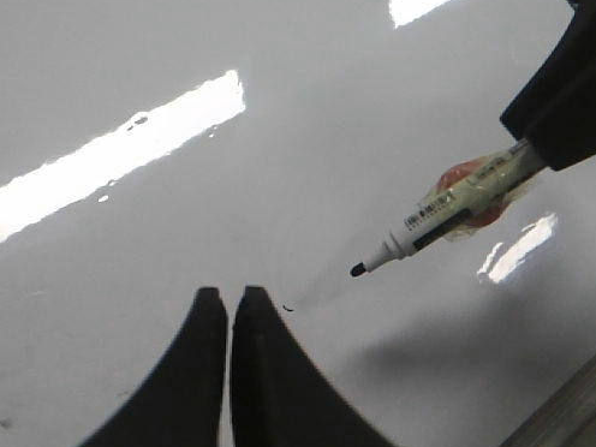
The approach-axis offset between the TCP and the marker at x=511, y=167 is 0.127 meters.
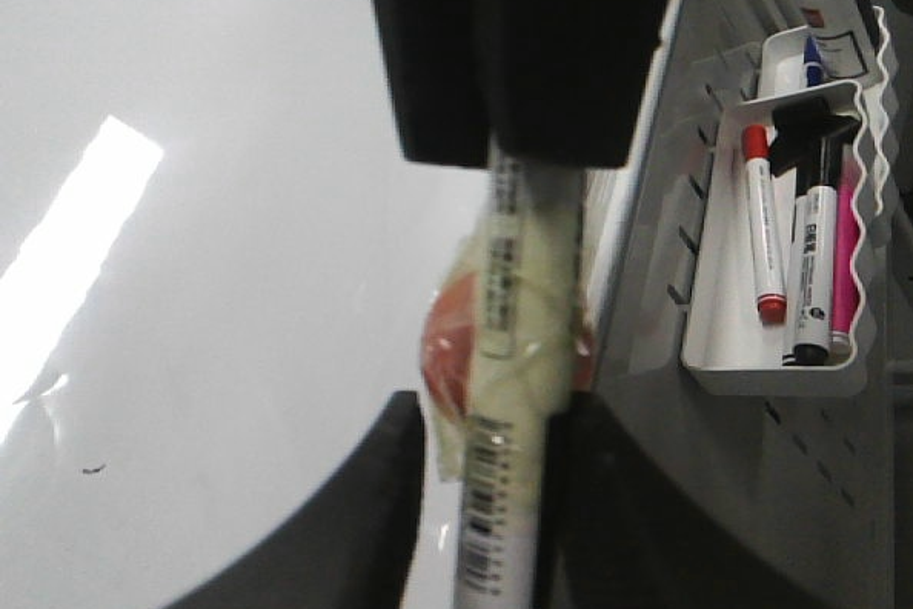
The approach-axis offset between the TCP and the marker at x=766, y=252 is 0.288 meters.
